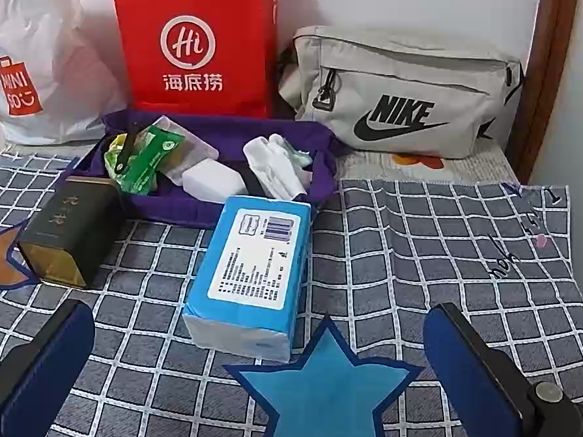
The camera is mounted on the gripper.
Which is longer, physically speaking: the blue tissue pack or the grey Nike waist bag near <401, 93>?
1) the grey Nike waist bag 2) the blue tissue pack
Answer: 1
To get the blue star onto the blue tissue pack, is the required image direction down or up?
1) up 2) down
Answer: 1
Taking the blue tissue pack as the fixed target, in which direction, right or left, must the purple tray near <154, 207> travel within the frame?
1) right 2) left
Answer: 1
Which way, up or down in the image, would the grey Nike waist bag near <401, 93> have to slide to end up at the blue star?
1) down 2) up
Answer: 1
